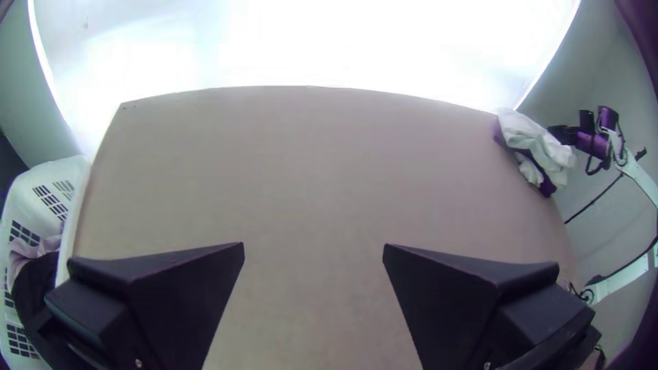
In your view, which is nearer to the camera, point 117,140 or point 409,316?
point 409,316

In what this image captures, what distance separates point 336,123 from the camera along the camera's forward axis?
417 mm

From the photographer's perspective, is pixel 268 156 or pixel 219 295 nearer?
pixel 219 295

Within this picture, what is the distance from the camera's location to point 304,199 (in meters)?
0.320

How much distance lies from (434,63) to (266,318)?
77.8cm

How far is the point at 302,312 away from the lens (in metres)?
0.239

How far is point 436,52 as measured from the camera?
55.9 centimetres

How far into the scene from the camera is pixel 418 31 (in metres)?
0.503

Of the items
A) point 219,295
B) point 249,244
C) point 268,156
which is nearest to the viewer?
point 219,295

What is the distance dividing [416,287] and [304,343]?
0.666ft

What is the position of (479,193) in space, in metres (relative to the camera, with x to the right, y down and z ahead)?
(0.341, 0.008, 0.395)

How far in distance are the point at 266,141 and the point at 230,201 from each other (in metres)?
0.118

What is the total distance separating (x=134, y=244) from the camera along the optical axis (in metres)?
0.238

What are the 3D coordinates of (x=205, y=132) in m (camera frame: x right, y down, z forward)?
(-0.176, -0.095, 0.356)

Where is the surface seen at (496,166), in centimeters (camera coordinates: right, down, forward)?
(46.8, -6.0, 46.5)

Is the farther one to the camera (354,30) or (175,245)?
(354,30)

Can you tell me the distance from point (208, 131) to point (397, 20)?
0.545 meters

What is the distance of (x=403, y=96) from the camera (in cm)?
52.6

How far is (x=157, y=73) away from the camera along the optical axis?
0.466m

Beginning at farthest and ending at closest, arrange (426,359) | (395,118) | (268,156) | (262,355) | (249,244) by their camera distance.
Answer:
(395,118) > (268,156) > (249,244) > (262,355) > (426,359)

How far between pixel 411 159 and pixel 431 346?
15.23 inches

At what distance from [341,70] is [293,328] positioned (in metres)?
0.598

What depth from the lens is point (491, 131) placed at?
1.828 ft
